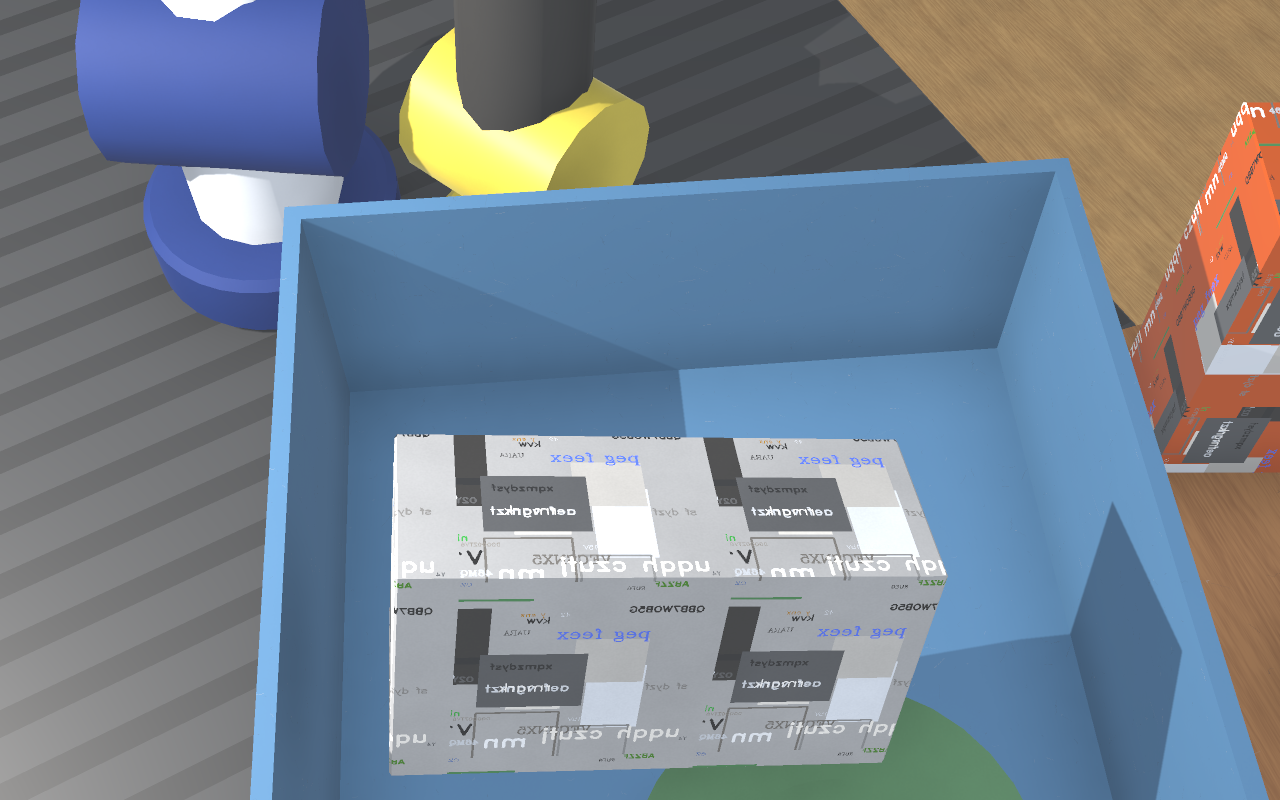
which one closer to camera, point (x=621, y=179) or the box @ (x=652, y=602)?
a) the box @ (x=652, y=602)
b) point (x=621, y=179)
a)
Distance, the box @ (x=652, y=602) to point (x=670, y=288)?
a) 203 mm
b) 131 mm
a)
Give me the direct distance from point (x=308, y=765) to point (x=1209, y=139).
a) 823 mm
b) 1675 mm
b)
